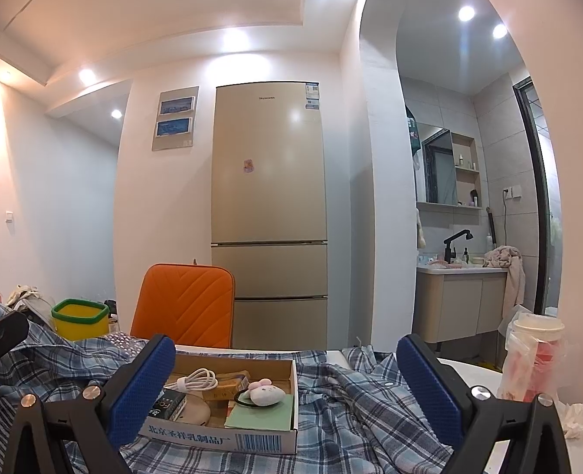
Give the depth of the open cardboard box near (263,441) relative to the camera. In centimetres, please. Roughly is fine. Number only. 22
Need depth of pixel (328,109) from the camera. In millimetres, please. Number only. 1752
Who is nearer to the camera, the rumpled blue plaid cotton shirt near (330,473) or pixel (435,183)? rumpled blue plaid cotton shirt near (330,473)
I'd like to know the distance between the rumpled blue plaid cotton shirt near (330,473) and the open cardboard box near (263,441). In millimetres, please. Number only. 82
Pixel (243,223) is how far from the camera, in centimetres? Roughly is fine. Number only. 118
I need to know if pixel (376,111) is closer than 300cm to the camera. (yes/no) Yes.
